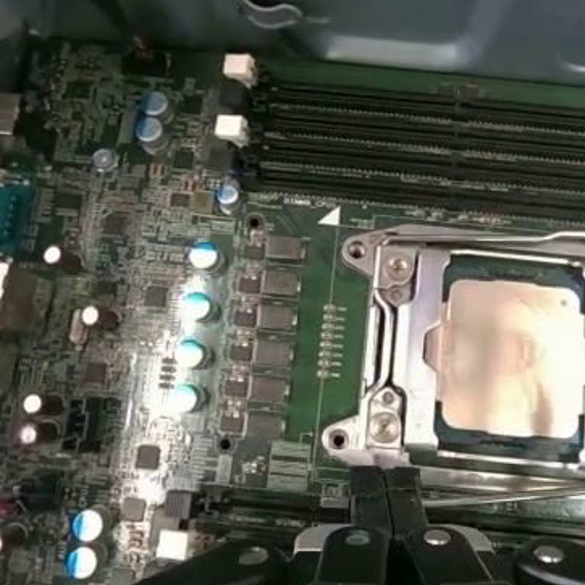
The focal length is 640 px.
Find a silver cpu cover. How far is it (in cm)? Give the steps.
Pixel: (508, 378)
Endpoints: (500, 490), (509, 237)
Apparent size = sqrt((509 - 500)^2 + (490 - 237)^2) = 253 px
Real size ≈ 7.4 cm
Distance from the camera = focal length * real size / apparent size = 640 * 7.4 / 253 = 18.7 cm
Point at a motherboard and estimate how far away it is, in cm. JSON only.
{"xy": [264, 241], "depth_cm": 19.6}
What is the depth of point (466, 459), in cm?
18.0
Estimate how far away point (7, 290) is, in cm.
16.6
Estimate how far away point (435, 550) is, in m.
0.11
